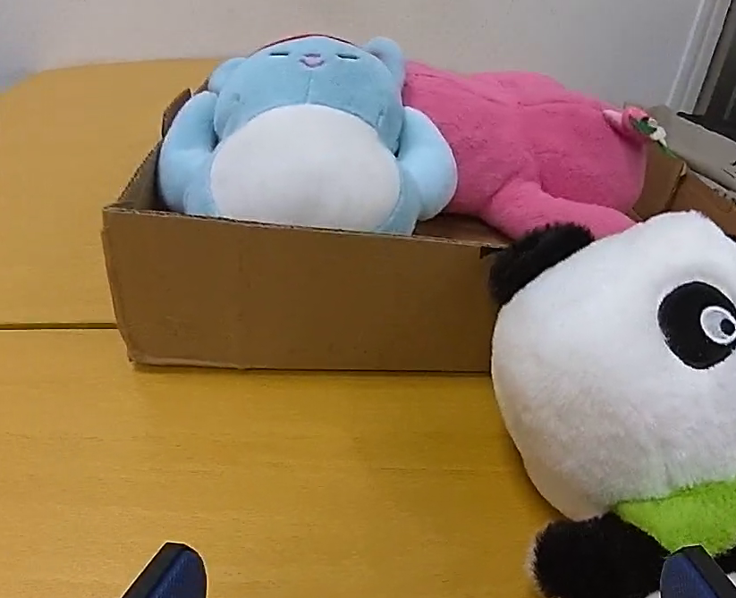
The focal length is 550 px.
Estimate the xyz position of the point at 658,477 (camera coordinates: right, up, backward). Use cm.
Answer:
(9.8, -5.9, -15.9)

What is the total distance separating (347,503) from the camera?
21.9 centimetres

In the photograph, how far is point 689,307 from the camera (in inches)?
6.74

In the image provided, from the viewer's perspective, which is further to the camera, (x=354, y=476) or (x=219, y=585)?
(x=354, y=476)

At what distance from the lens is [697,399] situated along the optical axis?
0.15 meters

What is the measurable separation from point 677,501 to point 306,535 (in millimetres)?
143

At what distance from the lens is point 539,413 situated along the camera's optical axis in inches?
7.36

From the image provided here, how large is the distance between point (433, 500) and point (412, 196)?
0.533ft

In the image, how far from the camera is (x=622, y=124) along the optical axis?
39.2 cm

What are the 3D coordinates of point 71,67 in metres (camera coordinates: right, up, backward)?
(-0.575, 0.461, -0.875)

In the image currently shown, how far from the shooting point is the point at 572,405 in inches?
6.93

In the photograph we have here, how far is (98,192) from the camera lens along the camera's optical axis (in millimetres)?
435

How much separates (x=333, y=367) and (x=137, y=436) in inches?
4.17

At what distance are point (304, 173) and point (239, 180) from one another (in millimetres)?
34

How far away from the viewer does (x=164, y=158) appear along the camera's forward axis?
1.023 feet

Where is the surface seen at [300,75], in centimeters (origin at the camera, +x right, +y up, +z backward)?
(-4.0, 12.8, -29.2)

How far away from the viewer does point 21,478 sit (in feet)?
0.68

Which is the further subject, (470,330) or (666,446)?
(470,330)

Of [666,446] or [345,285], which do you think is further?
[345,285]

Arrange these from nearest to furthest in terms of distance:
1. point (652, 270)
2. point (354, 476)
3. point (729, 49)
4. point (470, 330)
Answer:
point (652, 270)
point (354, 476)
point (470, 330)
point (729, 49)

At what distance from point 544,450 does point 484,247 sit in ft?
0.31

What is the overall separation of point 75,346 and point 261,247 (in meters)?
0.14

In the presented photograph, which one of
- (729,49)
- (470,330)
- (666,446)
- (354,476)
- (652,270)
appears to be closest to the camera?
(666,446)
